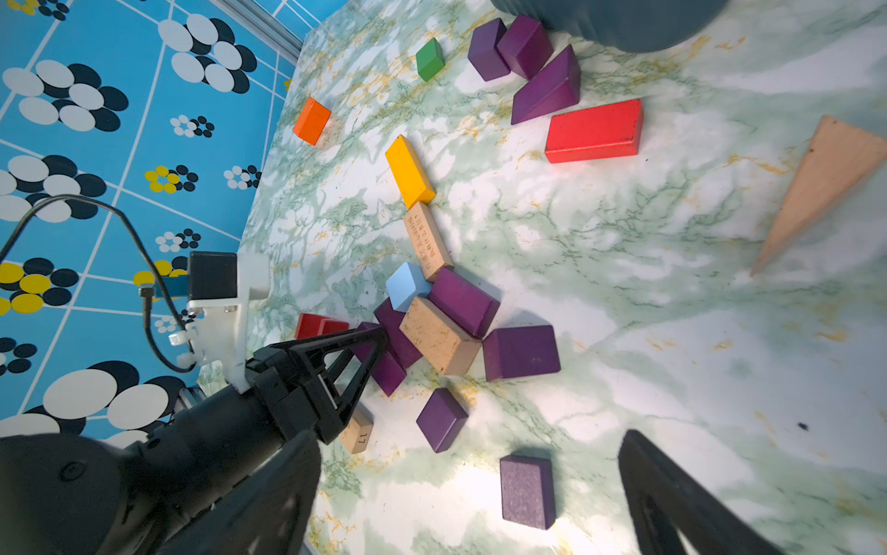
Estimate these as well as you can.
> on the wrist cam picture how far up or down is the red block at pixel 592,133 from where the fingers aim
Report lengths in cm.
7 cm up
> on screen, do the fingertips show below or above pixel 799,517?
Above
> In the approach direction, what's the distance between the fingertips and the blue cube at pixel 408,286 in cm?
16 cm
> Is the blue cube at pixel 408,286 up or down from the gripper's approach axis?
Down
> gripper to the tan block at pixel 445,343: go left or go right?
Left
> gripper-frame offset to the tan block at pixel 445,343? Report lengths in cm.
1 cm left; 5 cm down; 11 cm forward
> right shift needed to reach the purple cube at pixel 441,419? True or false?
False
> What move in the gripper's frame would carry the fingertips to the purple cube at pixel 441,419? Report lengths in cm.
2 cm left; 10 cm down; 9 cm forward
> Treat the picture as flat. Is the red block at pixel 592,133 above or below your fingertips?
Above
